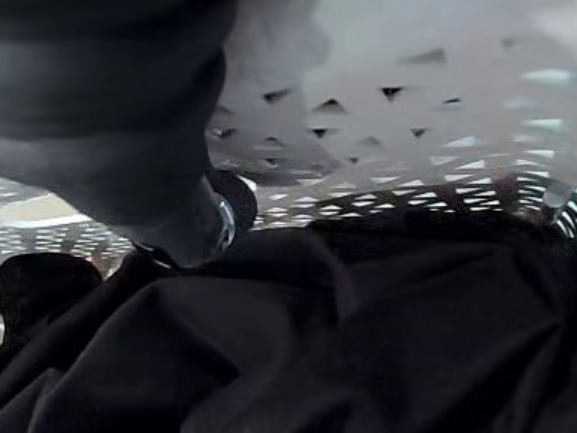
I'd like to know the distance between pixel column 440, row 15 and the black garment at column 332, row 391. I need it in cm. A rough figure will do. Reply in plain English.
From pixel column 440, row 15 to the black garment at column 332, row 391 it is 8 cm.
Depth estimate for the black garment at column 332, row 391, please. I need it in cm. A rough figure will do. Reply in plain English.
Along the camera's viewing axis, the black garment at column 332, row 391 is 11 cm out.
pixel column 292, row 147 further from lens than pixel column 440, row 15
Yes
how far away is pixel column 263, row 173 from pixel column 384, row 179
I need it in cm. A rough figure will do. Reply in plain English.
The direct distance between pixel column 384, row 179 and pixel column 263, row 173 works out to 3 cm.
